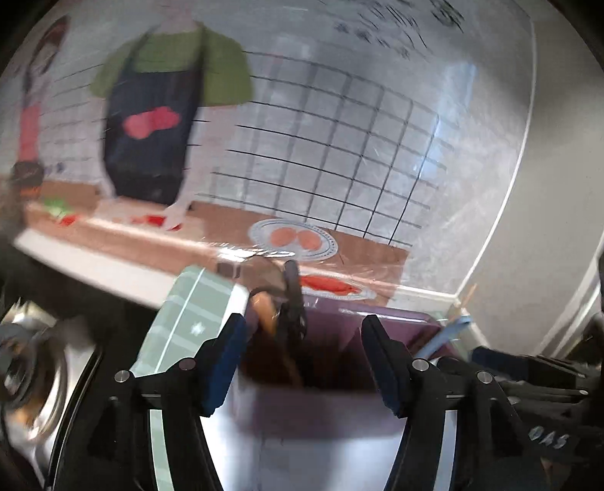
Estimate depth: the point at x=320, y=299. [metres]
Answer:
0.196 metres.
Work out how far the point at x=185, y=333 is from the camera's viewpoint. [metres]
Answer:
0.223 metres.
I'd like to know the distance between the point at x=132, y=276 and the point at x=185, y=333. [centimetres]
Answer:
14.5 centimetres.
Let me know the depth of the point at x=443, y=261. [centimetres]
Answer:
33.1 centimetres.
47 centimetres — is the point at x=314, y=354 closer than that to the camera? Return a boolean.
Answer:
True
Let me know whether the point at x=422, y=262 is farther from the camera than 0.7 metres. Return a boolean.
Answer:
False
